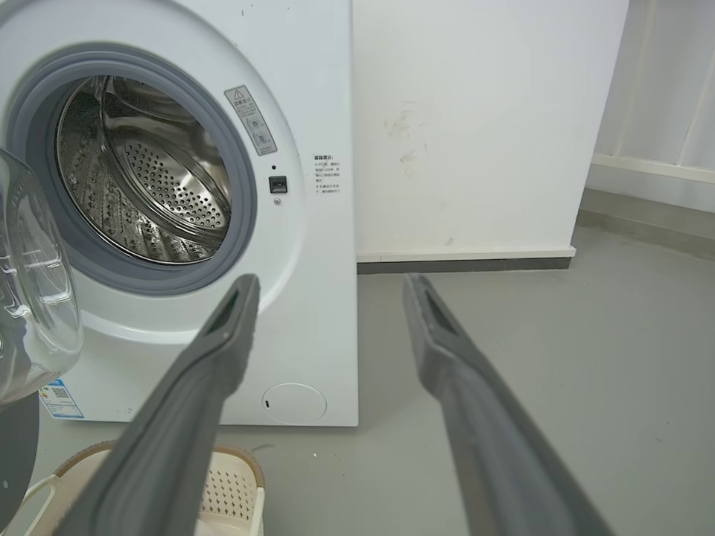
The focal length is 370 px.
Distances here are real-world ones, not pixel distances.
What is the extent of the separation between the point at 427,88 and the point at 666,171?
3.516ft

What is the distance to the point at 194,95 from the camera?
1.333 ft

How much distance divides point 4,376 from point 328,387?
445 millimetres

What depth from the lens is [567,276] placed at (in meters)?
1.172

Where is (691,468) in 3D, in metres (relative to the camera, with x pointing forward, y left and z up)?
(0.643, -0.563, -0.339)

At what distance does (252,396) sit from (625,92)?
1.605 meters

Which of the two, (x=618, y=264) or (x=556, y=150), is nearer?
(x=556, y=150)

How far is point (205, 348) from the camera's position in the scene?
0.082 m

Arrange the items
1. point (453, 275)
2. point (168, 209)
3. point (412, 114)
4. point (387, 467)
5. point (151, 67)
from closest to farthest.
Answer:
point (151, 67) → point (387, 467) → point (168, 209) → point (412, 114) → point (453, 275)

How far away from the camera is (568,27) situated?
2.878 ft

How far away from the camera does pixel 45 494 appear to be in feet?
1.434

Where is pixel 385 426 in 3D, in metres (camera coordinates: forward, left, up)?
(0.716, -0.051, -0.305)

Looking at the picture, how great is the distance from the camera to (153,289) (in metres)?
0.539

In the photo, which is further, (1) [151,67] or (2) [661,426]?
(2) [661,426]

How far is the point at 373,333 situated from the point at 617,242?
0.991 meters

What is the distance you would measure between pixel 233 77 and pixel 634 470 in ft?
2.814

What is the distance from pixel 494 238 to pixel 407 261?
0.267 meters

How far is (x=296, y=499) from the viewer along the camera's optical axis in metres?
0.593

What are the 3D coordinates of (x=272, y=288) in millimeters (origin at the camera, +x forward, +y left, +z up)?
(535, 128, -30)

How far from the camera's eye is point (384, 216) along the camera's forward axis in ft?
3.597

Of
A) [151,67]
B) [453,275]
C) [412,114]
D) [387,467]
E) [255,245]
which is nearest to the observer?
[151,67]

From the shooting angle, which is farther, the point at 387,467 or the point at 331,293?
the point at 387,467

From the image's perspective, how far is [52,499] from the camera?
442mm
